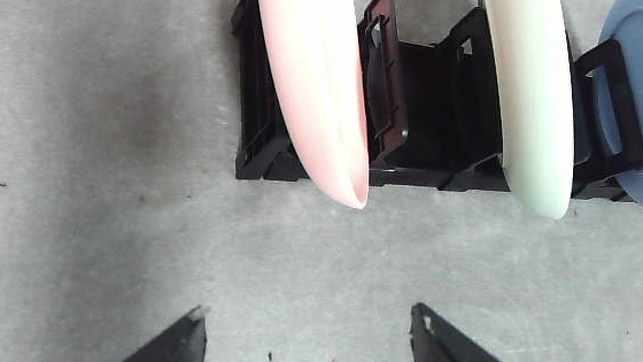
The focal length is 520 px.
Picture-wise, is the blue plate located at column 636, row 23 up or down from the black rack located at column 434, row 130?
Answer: Up
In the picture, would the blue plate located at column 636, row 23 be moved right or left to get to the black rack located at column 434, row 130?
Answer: Left
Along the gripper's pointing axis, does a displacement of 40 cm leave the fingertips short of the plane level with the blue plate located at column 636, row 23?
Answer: No
